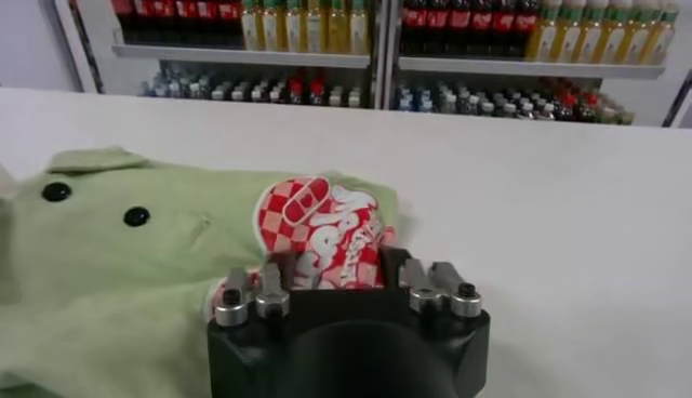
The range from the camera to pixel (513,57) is 108.1 cm.
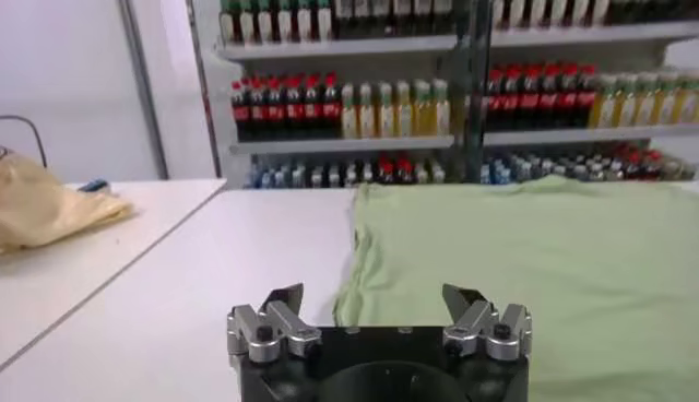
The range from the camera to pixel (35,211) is 47.9 cm.
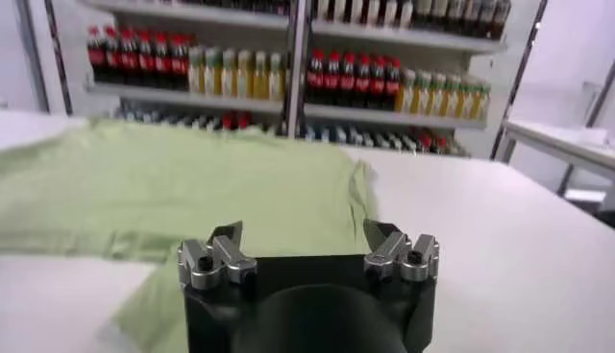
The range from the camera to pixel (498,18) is 127.5 cm.
